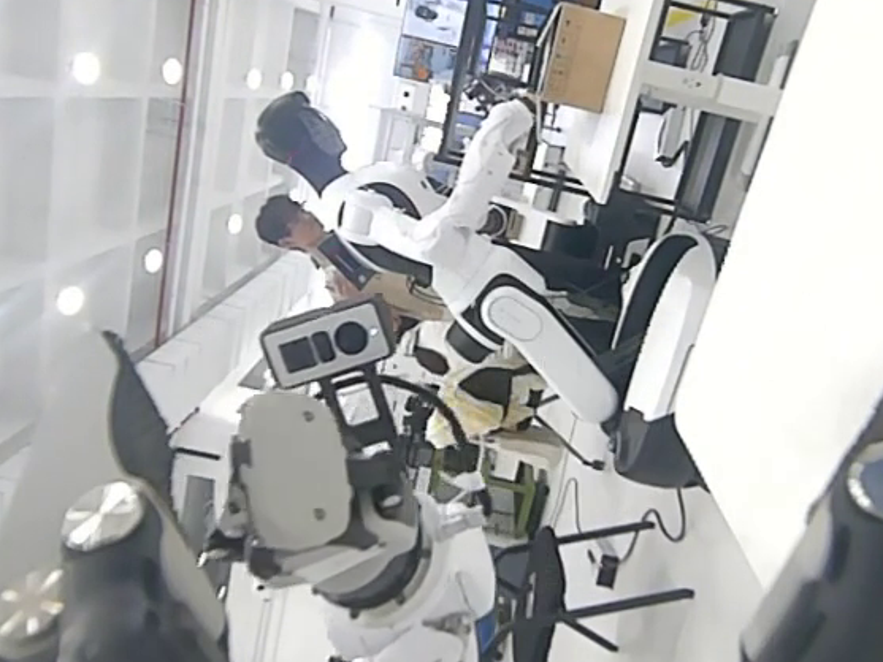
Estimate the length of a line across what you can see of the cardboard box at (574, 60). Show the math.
Actual size ≈ 22.1 cm
Endpoints: (564, 103), (588, 6)
Size in pixels = √((588 − 564)² + (103 − 6)²) = 100 px
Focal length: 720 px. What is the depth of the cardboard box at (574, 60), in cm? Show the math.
Distance = focal length × actual size ÷ size in pixels = 720 × 22.1 ÷ 100 = 159.1 cm
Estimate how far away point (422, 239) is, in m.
1.821
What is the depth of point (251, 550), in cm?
29.8
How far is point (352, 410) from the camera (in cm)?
37.7
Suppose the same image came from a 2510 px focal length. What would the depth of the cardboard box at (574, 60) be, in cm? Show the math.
Distance = focal length × actual size ÷ size in pixels = 2510 × 22.1 ÷ 100 = 554.7 cm
